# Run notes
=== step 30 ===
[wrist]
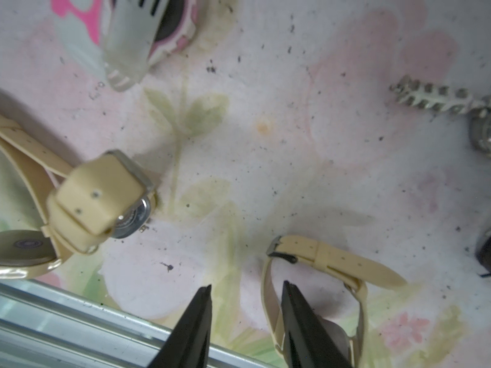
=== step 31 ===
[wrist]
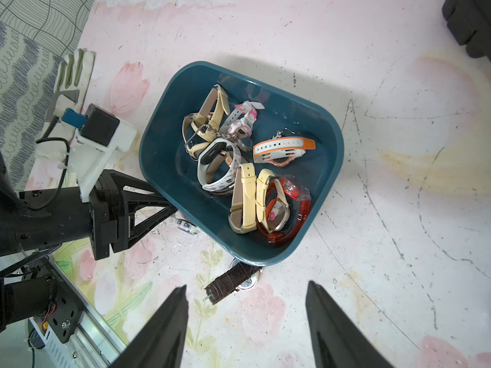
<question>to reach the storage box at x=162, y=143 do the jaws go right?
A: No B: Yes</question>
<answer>A</answer>
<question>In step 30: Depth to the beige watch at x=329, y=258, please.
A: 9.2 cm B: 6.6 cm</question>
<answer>A</answer>
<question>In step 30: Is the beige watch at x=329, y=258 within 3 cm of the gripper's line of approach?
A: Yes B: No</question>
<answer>B</answer>
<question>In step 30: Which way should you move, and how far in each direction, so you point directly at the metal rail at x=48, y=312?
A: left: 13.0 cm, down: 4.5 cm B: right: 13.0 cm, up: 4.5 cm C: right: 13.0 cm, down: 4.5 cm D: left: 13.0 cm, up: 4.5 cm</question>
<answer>A</answer>
